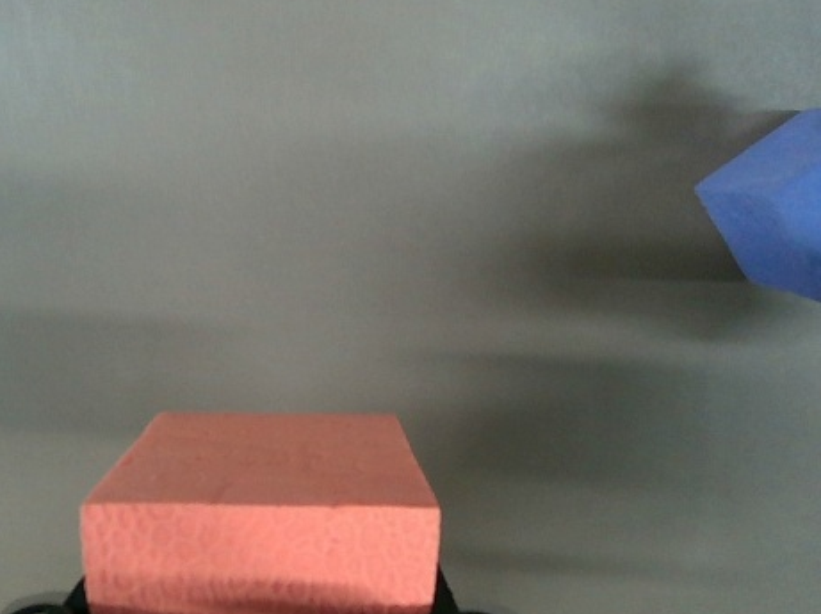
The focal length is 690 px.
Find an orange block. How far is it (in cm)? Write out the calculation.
Location: (260, 545)
Endpoints: (86, 576), (435, 576)
Span in the image = 435 - 86 = 349 px
True span: about 5.9 cm
Distance = focal length * true span / span in the image = 690 * 5.9 / 349 = 11.7 cm
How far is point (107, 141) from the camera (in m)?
0.329
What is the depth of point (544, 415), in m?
0.361
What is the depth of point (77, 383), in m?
0.359
